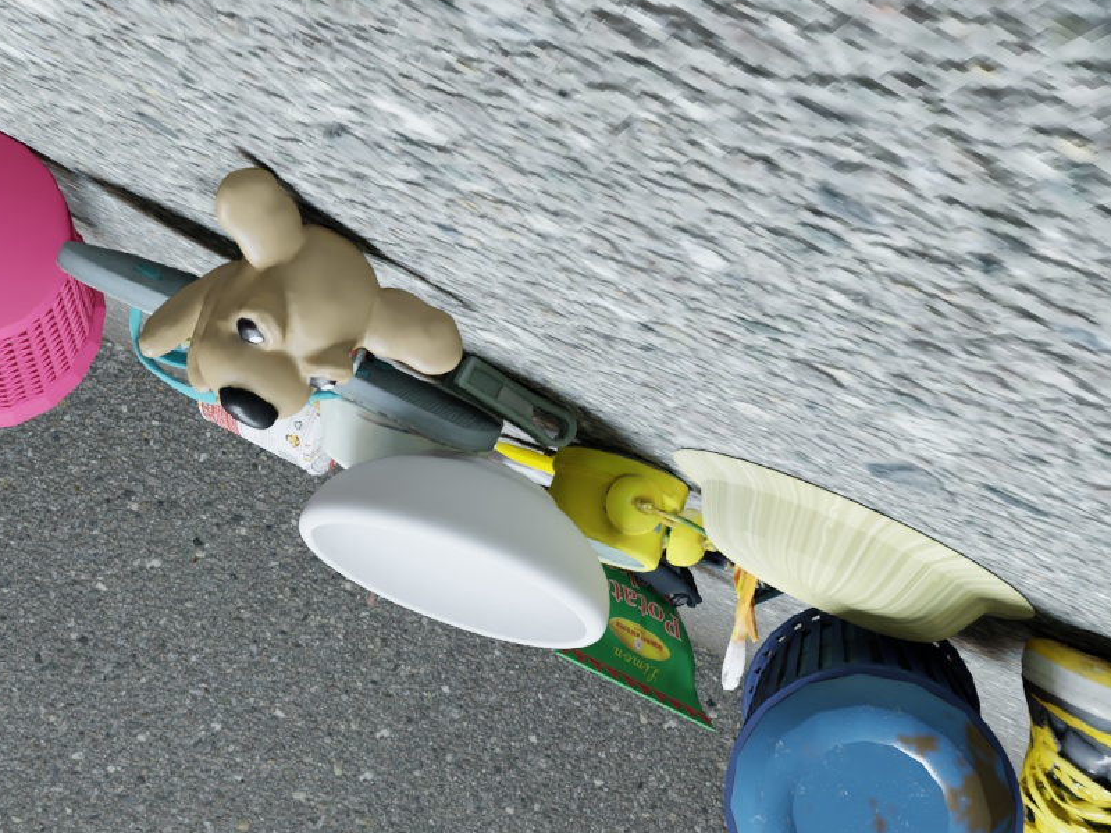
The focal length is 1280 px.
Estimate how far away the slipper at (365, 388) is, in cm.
72.3
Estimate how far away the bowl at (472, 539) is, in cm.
70.8
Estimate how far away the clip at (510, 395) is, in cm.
68.3
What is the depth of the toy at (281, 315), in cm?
55.6
